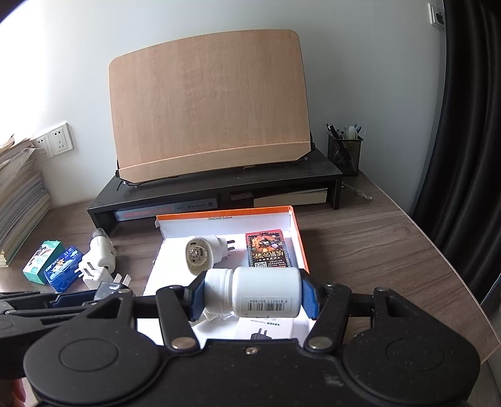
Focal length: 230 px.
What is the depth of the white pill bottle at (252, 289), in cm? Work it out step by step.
Physical span: about 2.7 cm
Opposite edges: (252, 317), (253, 267)
Apparent span = sqrt((253 - 252)^2 + (317 - 267)^2) = 50 px
Distance from the camera = focal length * physical span / apparent span = 230 * 2.7 / 50 = 12.4 cm
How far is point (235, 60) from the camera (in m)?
0.361
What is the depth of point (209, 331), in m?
0.250
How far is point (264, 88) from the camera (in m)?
0.386
